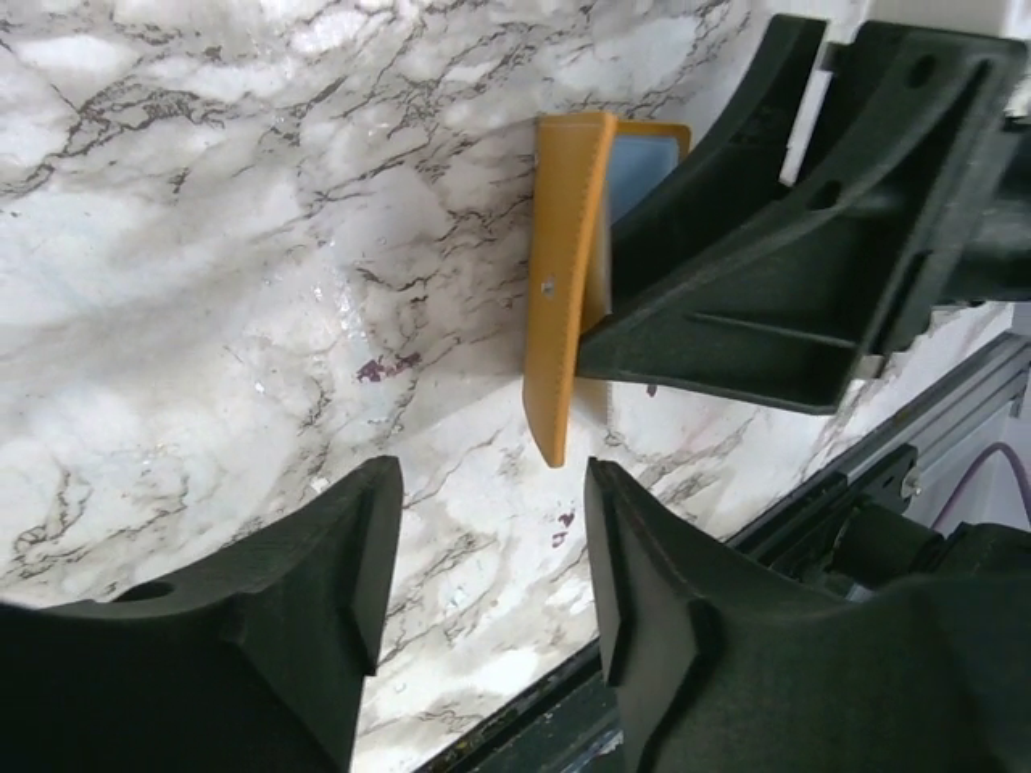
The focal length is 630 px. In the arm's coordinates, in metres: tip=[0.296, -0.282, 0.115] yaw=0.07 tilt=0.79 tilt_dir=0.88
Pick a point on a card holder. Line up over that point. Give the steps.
Card holder: pixel (564, 290)
Spot straight below the gripper: (343, 372)
Offset right in the image ≈ 0.044 m
Offset up in the image ≈ 0.035 m
Image right, in the arm's axes = (cos(yaw), sin(yaw)) = (cos(0.07), sin(0.07)) = (0.998, 0.070)
Image up, in the arm's axes = (-sin(yaw), cos(yaw)) = (-0.070, 0.998)
Move = offset right × image right + offset up × image up = 0.044 × (0.998, 0.070) + 0.035 × (-0.070, 0.998) = (0.041, 0.038) m
New position = tip + move = (0.296, -0.282) + (0.041, 0.038) = (0.337, -0.244) m
Distance to move = √(0.041² + 0.038²) = 0.056 m
Already lined up (within 0.02 m)? 0.056 ≥ 0.02, so no
